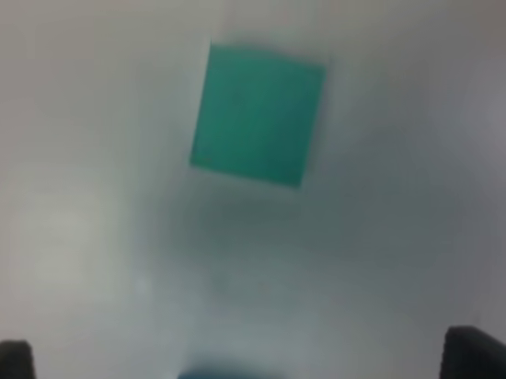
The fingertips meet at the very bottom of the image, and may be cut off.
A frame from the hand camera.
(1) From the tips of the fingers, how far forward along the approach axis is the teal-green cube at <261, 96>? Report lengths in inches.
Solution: 4.3 in from the fingertips.
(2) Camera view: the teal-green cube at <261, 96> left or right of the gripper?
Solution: For the teal-green cube at <261, 96>, it's right.
